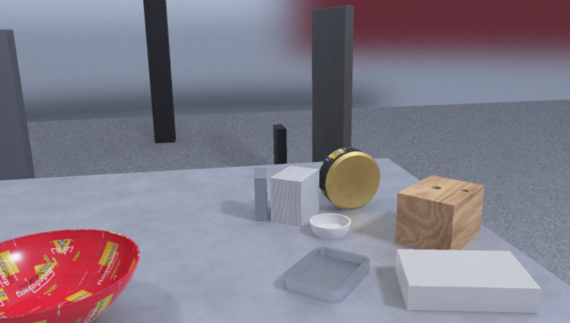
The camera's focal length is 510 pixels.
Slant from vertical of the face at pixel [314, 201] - 0°
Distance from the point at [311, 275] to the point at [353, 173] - 218mm
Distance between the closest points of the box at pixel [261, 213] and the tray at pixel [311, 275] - 130mm
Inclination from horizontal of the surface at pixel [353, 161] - 90°
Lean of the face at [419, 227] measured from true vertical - 0°
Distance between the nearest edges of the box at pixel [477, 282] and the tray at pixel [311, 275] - 27mm
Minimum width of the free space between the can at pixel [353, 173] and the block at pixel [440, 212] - 78mm
